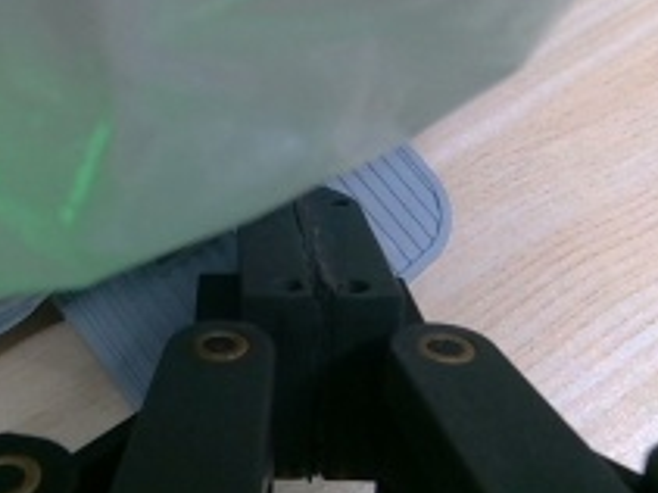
<question>Quick one: point (647, 132) nearer the lens than point (279, 482)? True or false?</question>
<answer>false</answer>
<question>From the viewpoint of this shot, is point (138, 307) under 7 inches away? True or false?</question>
<answer>true</answer>
<question>What's the distance from my viewpoint to point (378, 351)?</question>
<answer>3.2 inches</answer>
